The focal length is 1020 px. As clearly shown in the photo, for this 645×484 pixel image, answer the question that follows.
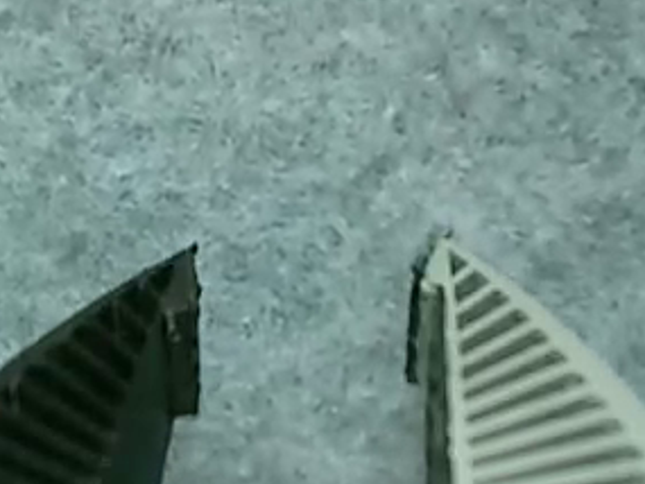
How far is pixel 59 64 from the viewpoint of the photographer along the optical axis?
5.24 inches

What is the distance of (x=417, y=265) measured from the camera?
0.130 m

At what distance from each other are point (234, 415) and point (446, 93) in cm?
4.9

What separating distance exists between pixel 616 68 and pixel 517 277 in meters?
0.029

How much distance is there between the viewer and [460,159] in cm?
13.1

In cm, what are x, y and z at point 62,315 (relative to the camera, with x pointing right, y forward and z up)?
(-3.4, 13.4, -1.0)

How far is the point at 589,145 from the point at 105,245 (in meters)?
0.063

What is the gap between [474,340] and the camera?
108mm

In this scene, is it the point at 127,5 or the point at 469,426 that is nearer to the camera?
the point at 469,426

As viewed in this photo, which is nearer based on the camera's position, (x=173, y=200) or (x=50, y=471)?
(x=50, y=471)

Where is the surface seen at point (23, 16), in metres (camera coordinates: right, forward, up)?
(-0.040, 0.133, 0.030)

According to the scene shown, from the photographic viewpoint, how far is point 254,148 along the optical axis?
132 mm

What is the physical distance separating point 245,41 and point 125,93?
17mm

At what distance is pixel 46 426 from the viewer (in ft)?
0.315

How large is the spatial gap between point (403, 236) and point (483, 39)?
27 mm

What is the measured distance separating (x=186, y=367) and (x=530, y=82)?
5.6cm

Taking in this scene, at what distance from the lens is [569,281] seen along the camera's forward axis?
131mm

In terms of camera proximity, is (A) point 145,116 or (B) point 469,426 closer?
(B) point 469,426

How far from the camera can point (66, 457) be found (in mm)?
93

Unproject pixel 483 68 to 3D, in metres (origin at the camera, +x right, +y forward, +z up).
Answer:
(0.021, 0.131, 0.022)

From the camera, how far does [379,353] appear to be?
0.132 metres
